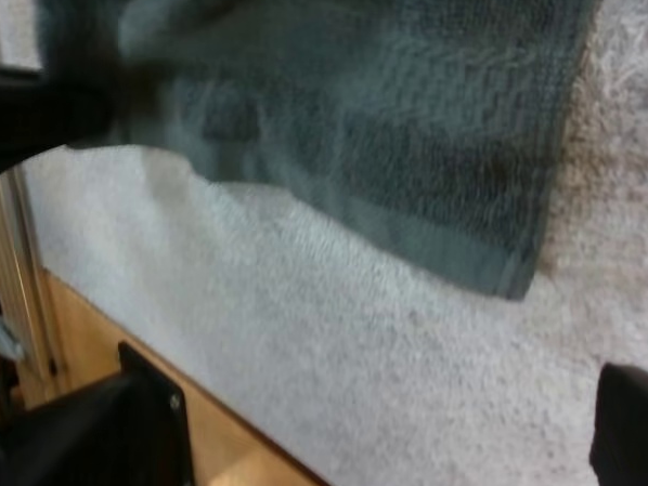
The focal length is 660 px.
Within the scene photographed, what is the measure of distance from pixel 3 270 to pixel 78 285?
0.114 m

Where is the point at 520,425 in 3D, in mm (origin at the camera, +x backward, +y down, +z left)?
(-203, 57, -61)

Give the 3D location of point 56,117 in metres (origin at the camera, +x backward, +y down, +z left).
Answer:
(-0.293, -0.055, 0.116)

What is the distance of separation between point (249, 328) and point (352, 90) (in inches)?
5.70

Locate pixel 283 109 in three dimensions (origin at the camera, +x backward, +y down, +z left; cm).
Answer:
(-23.7, -4.8, 1.4)

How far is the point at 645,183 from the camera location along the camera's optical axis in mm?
153

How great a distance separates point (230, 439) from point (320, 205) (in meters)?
0.185

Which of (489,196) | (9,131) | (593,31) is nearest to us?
(593,31)

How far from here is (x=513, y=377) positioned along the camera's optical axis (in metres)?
0.200

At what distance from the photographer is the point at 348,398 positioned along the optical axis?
27.0cm

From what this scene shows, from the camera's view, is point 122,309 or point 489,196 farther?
point 122,309

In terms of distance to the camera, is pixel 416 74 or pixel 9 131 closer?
pixel 416 74

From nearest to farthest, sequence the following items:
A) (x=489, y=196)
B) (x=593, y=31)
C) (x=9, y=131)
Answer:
(x=593, y=31) → (x=489, y=196) → (x=9, y=131)

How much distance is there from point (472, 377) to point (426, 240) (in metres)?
0.047

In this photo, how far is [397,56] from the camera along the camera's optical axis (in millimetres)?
194

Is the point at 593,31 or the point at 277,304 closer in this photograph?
the point at 593,31

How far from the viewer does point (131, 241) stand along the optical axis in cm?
38.9

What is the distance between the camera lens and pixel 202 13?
254mm

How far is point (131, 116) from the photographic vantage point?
1.053 feet

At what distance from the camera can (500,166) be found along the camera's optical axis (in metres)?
0.179

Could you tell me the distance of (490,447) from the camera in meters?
0.216

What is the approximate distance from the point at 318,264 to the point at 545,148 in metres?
0.112
